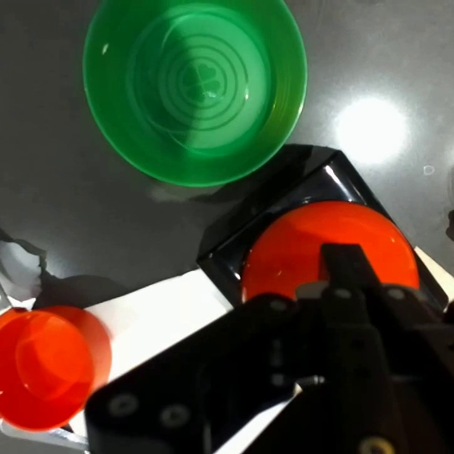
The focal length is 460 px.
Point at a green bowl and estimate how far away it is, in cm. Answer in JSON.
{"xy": [198, 82], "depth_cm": 29.1}
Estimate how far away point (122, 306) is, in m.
0.326
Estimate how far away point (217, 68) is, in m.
0.290
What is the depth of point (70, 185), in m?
0.307
